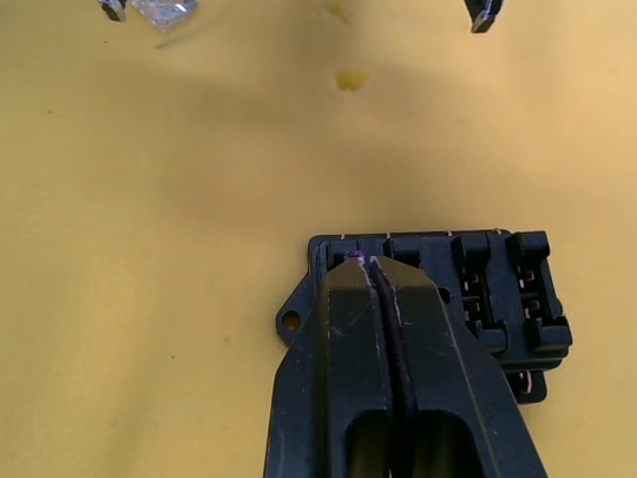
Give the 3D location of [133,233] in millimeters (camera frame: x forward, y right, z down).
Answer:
(136, -53, -2)

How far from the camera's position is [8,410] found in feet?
0.378

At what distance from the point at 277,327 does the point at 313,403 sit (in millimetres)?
69

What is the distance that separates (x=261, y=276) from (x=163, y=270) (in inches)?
1.08

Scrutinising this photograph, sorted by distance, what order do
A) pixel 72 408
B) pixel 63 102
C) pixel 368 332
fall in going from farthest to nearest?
1. pixel 63 102
2. pixel 72 408
3. pixel 368 332

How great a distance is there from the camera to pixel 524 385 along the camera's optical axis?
128 millimetres

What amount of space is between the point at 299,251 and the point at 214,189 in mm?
33

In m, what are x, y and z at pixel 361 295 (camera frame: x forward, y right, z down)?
(0.074, 0.007, 0.009)

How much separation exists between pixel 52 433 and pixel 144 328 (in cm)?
3.2

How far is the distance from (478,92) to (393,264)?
116mm

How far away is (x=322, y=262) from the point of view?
0.135 meters

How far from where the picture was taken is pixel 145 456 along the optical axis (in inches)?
4.55

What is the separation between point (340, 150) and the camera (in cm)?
15.7

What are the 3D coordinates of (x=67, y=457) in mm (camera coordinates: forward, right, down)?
(113, -60, 52)

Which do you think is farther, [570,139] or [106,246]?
[570,139]

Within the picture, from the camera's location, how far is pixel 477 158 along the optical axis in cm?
16.4

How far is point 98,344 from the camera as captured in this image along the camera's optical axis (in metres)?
0.124

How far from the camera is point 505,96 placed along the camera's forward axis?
0.177 metres

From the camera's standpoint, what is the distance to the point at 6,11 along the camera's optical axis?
15.7 centimetres

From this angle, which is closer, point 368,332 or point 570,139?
point 368,332

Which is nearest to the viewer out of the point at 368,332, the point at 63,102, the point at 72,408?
the point at 368,332

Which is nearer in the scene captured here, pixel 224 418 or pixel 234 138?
pixel 224 418

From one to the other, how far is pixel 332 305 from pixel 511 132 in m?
0.130
